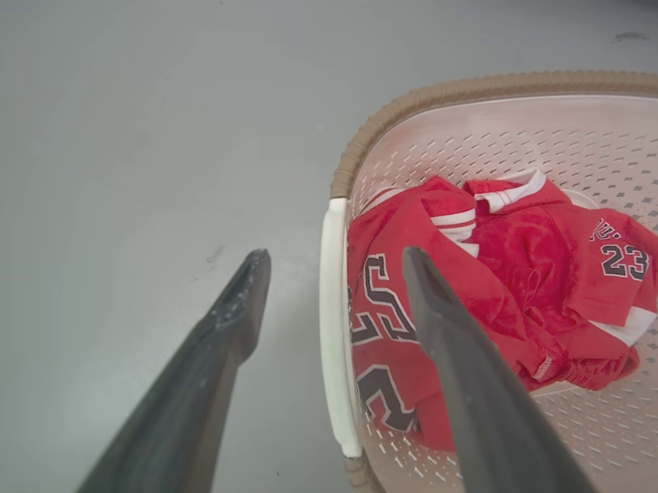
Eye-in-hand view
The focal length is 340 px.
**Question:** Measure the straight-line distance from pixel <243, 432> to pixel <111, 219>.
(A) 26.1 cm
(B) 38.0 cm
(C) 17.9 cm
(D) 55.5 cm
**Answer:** A

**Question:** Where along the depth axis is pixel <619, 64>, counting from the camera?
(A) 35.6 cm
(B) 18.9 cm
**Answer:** A

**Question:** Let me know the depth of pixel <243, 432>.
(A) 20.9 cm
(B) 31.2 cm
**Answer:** B

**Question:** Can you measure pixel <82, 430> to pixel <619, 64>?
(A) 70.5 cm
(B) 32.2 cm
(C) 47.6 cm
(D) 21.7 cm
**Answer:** A

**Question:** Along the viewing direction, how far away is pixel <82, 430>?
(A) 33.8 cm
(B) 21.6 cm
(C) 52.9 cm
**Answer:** A

